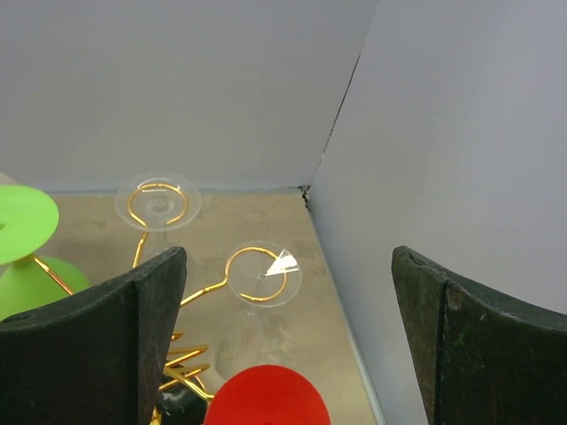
**left or right to line up w/ the red bowl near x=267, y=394? Answer in a sentence.**
In this image, the red bowl sits on the gripper's left.

